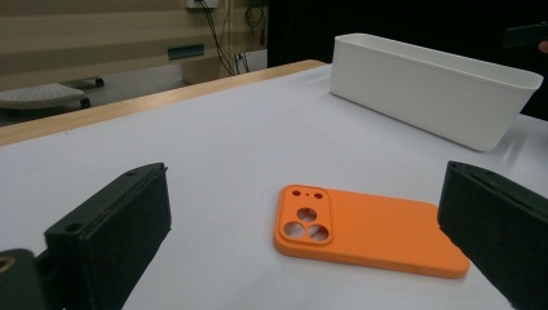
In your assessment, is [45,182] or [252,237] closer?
[252,237]

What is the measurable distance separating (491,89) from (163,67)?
2370 millimetres

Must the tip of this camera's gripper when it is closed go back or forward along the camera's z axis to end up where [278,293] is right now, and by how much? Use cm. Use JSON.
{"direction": "forward", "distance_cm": 7.8}

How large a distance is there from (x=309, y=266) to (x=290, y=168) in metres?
0.123

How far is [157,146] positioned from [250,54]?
1.660 metres

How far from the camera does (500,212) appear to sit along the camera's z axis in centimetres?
6.9

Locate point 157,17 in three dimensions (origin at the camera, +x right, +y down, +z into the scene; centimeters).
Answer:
(-56.0, -65.9, 133.1)

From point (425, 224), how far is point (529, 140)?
0.313 m

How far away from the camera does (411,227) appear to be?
238mm

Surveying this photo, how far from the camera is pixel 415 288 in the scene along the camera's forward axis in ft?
0.664

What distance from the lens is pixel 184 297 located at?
0.605ft

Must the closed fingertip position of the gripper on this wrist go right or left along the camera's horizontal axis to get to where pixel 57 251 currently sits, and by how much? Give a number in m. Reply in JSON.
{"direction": "left", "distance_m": 0.051}

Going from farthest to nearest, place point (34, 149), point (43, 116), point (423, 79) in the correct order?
1. point (43, 116)
2. point (423, 79)
3. point (34, 149)

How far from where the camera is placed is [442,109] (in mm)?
379

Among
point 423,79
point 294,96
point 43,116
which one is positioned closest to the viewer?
point 423,79

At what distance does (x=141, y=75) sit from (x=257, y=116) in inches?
80.30

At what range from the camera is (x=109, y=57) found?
1.267 m

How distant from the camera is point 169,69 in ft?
7.500

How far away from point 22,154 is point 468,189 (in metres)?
0.386

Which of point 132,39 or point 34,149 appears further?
point 132,39

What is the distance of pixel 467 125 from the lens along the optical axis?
0.367 meters

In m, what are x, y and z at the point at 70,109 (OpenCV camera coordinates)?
(-1.176, -0.267, 1.606)

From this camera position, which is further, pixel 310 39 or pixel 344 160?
pixel 310 39

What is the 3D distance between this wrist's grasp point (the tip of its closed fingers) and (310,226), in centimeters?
12.8

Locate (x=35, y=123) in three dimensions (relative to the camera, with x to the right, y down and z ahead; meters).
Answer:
(-0.326, -0.044, 0.380)

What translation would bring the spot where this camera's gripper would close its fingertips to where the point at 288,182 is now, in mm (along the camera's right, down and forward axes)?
(6, 21, 178)

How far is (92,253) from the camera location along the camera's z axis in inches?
2.19
